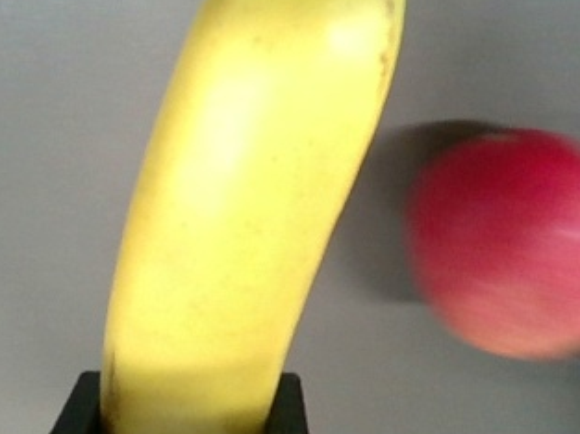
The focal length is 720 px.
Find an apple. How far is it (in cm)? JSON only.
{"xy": [529, 236], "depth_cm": 21.9}
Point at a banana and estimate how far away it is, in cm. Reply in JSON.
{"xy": [282, 75], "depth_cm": 11.1}
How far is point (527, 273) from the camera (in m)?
0.22
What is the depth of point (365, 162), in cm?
28.4
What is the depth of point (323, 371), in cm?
31.5
